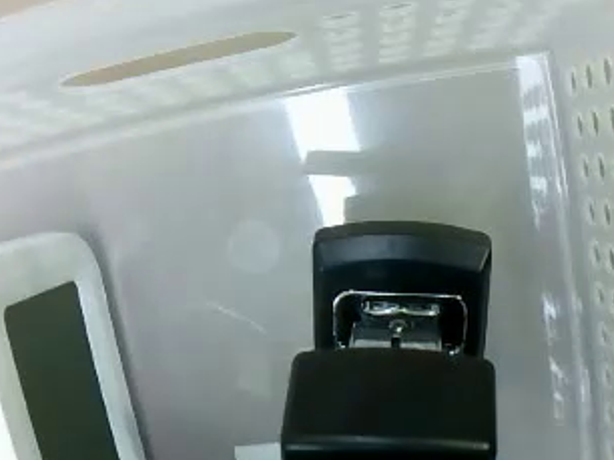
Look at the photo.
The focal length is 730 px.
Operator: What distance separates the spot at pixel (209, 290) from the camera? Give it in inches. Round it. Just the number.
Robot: 8
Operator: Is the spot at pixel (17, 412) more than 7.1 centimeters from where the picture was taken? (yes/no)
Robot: yes
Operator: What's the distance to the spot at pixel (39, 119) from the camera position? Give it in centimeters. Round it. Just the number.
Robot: 18
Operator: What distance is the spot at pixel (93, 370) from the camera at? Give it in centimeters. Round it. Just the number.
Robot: 20
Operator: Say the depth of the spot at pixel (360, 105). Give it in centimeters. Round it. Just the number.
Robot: 21
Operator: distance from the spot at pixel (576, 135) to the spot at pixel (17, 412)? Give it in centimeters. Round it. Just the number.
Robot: 16
